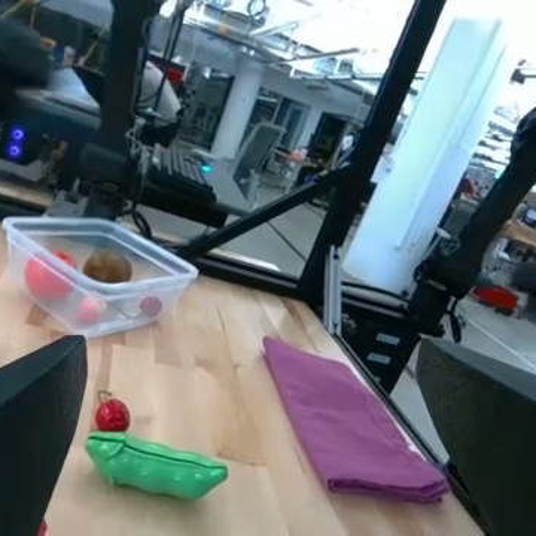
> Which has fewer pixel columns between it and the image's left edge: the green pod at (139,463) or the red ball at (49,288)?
the red ball
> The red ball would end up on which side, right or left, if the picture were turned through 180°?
right
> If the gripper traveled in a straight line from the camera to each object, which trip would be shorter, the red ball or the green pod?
the green pod
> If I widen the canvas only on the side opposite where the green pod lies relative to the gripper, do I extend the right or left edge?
right
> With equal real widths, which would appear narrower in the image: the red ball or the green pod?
the red ball
